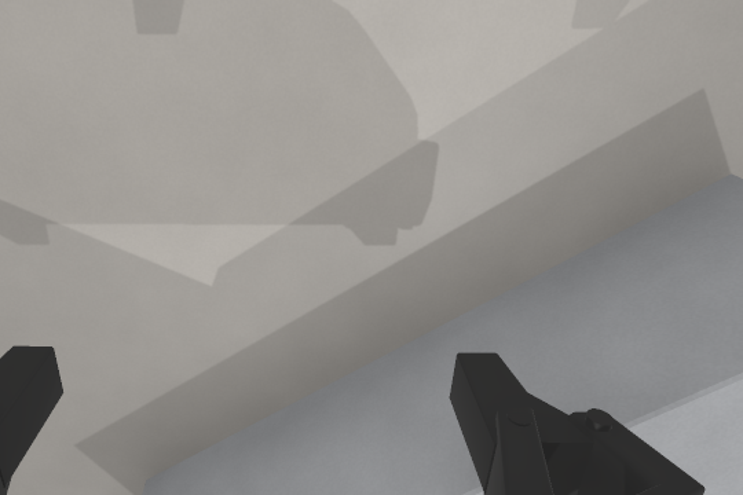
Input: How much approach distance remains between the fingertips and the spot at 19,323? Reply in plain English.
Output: Roughly 1.8 inches ahead of the tips.
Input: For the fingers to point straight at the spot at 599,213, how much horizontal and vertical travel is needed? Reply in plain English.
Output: Slide 3.9 inches to the right and 0.8 inches up.
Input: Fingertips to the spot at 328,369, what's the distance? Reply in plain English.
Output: I estimate 2.5 inches.
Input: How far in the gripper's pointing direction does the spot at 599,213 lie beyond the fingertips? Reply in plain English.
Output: Approximately 1.9 inches.
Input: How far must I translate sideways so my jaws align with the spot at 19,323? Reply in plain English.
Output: It's 3.2 inches to the left.
